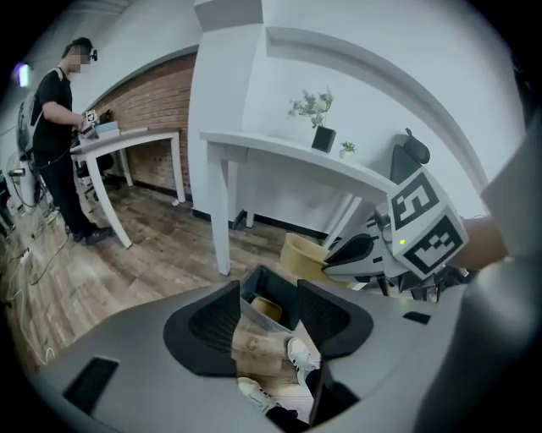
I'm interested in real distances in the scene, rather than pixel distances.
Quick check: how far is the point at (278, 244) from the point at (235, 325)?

100.3 centimeters

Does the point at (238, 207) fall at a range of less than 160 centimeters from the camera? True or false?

true

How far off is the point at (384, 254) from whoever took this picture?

12.2 centimeters

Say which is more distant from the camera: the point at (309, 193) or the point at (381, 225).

the point at (309, 193)

